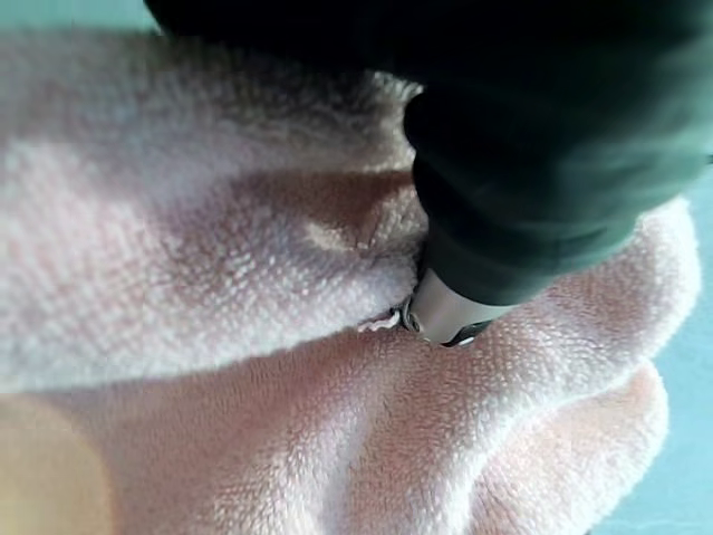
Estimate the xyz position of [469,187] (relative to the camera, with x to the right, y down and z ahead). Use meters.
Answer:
(0.020, -0.014, 0.062)

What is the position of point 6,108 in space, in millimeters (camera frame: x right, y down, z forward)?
(-72, -32, 74)

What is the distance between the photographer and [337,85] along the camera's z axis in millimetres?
84

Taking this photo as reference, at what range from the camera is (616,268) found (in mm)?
82

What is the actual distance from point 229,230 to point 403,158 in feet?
0.166

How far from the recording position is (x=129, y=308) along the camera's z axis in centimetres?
9.2

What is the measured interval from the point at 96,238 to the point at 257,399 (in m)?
0.063

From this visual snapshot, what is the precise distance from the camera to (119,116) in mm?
80

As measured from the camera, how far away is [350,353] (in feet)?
0.344

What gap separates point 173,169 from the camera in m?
0.086

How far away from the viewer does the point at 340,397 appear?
10.3cm

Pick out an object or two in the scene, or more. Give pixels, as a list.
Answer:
- towel (223, 223)

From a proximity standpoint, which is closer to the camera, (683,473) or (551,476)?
(551,476)

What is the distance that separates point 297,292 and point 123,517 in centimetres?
10.4

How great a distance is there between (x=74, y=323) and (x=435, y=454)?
99 mm

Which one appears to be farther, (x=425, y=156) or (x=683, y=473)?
(x=683, y=473)

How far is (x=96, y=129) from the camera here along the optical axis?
0.261 ft

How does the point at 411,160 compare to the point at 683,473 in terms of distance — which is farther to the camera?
the point at 683,473
